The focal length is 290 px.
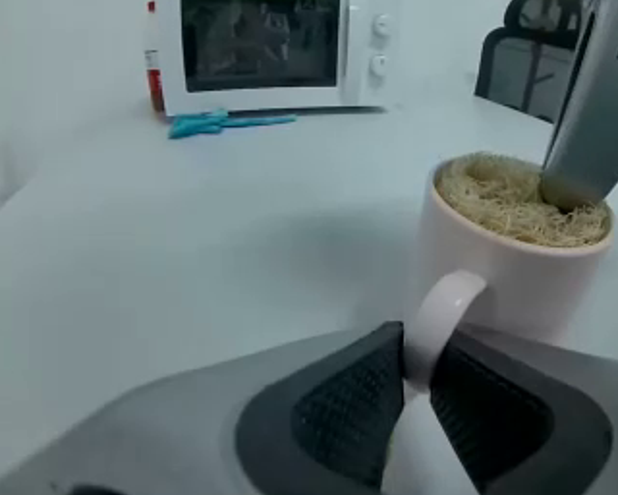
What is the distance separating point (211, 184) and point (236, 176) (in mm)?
28

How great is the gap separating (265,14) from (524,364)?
53.7cm

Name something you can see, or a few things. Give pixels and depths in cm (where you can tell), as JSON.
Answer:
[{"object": "cup", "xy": [541, 277], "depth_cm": 8.6}, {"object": "scrubber", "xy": [491, 198]}]

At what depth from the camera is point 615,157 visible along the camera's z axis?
0.188 ft

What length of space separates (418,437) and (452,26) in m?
1.14

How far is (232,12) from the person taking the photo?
387mm

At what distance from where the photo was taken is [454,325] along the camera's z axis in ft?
0.30

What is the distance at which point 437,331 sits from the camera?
0.09m

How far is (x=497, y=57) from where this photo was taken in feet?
2.09

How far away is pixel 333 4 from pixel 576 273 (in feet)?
1.69

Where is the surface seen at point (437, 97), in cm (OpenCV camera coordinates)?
(33.4, -40.7, 66.9)

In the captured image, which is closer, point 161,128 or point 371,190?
point 371,190

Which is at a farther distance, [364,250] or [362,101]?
[362,101]

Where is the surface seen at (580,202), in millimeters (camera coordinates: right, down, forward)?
(99, -12, 77)

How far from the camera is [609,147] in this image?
0.06m

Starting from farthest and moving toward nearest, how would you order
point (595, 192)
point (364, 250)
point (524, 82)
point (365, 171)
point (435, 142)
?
point (524, 82), point (435, 142), point (365, 171), point (364, 250), point (595, 192)

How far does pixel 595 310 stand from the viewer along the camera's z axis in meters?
0.13

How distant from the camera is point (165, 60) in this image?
16.64 inches
